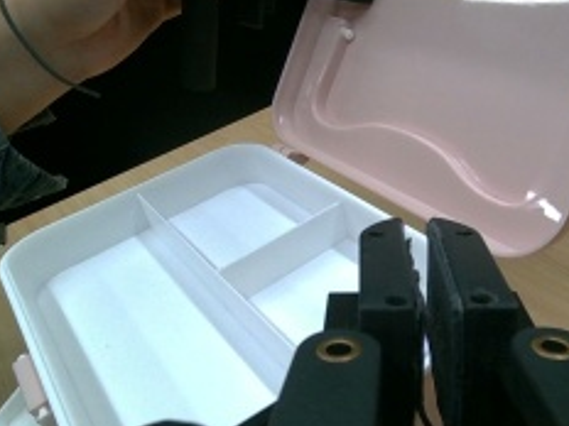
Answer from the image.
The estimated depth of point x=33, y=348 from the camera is 23.0 cm.
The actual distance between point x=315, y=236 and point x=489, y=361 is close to 20.4 cm.
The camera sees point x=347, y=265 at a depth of 27.0 cm.
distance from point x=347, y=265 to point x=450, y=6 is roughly 16.3 cm
